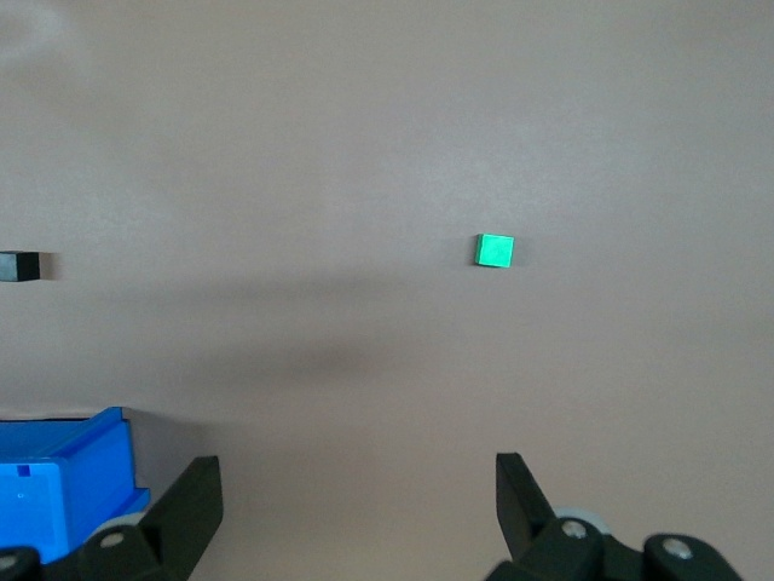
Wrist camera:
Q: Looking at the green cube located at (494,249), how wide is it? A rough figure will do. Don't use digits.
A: four centimetres
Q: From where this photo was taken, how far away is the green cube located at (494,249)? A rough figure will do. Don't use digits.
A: fifty-four centimetres
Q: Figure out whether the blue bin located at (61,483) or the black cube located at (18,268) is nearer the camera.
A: the blue bin
